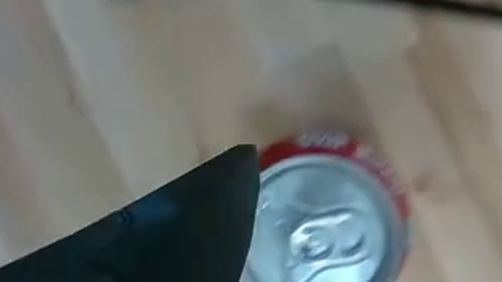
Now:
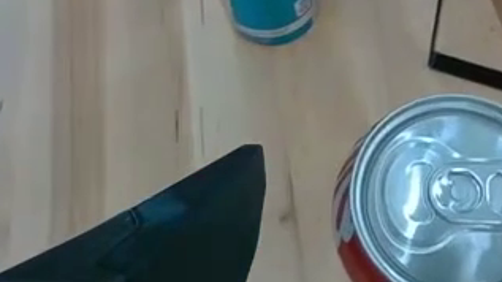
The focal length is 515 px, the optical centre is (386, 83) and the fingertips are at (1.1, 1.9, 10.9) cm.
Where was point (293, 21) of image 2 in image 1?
out of view
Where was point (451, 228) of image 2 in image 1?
[315, 268]
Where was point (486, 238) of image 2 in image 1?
[342, 268]
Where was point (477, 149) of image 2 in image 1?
[326, 199]
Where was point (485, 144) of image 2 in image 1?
[332, 193]
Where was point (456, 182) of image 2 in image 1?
[312, 235]
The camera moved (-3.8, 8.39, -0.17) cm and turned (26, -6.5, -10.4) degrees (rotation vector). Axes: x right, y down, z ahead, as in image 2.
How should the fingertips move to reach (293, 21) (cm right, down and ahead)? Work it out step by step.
Same point in image 1: out of view, so can't triangulate
Depth by eye ≈ 27.3 cm
Right of the camera = (x - centre x) × depth / focal length = (293 - 386) × 27.3 / 515 = -4.9 cm
Down from the camera = (y - centre y) × depth / focal length = (21 - 83) × 27.3 / 515 = -3.3 cm
Offset = (right, down, depth) - fingertips = (-4.9, -3.3, 27.3) - (1.1, 1.9, 10.9) = (-6.0, -5.2, 16.4) cm
Between the fingers? no
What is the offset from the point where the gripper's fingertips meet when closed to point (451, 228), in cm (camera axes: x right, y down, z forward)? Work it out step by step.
Same point in image 1: (315, 268)
Lens distortion: small
Corrected for the turn = (315, 268) rotated by (-26, 6.5, 10.4) degrees = (293, 585)
Shift in y = 585 - 228 = 357 px
Pixels from centre = 585 - 83 = 502 px
Depth = (focal length × move down - pixels from centre × move ahead) / shift = (515 × 8.39 - 502 × (-0.17)) / 357 = (4320.85 - (-85.34)) / 357 = 4406.19 / 357 = 12.3 cm
Right of the camera = (x - centre x) × depth / focal length = (451 - 386) × 12.3 / 515 = 1.6 cm
Down from the camera = (y - centre y) × depth / focal length = (228 - 83) × 12.3 / 515 = 3.5 cm
Offset = (right, down, depth) - fingertips = (1.6, 3.5, 12.3) - (1.1, 1.9, 10.9) = (0.5, 1.6, 1.4) cm
Between the fingers? no
